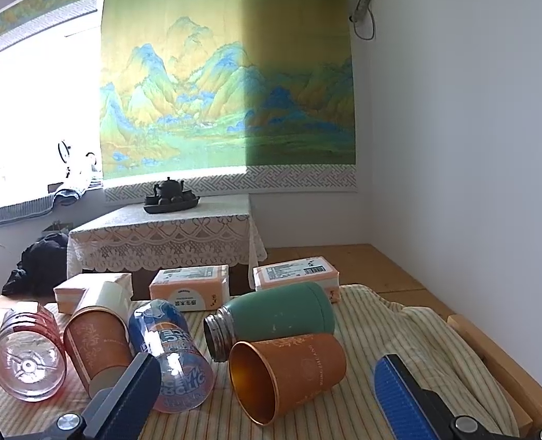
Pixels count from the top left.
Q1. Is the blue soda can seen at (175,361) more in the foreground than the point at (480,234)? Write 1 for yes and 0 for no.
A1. 1

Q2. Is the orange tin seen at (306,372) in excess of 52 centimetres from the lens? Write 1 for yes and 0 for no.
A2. 0

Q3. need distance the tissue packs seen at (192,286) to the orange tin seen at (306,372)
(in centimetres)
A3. 24.6 centimetres

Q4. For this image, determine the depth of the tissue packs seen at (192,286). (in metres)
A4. 0.427 metres

